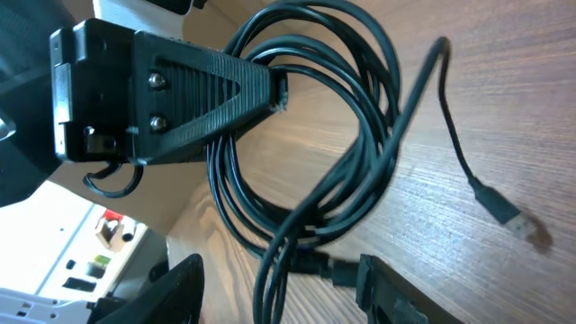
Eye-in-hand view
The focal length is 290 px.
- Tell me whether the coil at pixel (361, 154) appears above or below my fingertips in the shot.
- above
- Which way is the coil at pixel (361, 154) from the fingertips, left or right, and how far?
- 2.9 cm right
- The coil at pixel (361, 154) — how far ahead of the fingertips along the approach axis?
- 3.0 cm
